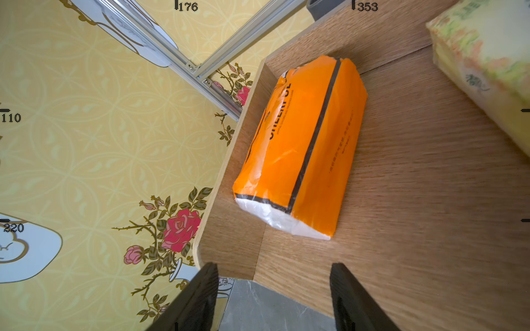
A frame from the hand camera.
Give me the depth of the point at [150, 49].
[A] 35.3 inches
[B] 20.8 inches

B

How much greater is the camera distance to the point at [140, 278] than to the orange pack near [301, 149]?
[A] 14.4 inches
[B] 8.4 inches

A

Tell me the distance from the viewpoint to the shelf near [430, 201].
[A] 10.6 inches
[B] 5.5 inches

B

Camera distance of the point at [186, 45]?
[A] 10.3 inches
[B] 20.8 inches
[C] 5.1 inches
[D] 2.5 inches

B

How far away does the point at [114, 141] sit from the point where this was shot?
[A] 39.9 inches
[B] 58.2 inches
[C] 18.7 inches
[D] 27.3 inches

C

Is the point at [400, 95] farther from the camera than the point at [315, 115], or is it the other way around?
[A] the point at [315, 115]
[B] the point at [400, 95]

B

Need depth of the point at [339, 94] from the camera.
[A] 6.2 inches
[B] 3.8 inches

A

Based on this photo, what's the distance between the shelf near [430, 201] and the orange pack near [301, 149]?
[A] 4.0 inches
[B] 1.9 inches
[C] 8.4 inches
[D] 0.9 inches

A

